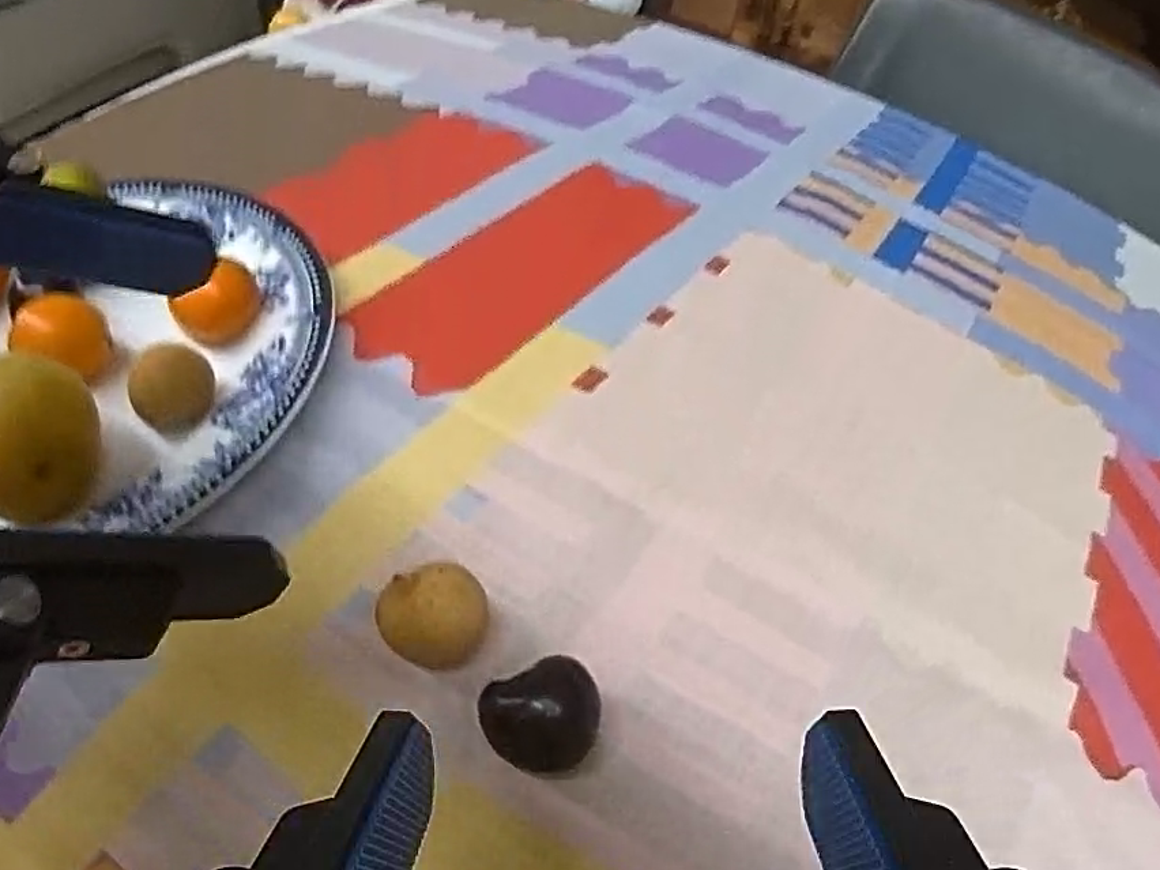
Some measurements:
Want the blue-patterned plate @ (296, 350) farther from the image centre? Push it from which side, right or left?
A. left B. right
B.
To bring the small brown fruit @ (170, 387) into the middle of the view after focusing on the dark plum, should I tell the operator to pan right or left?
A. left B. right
A.
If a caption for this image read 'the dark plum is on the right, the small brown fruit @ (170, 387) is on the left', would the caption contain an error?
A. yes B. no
B.
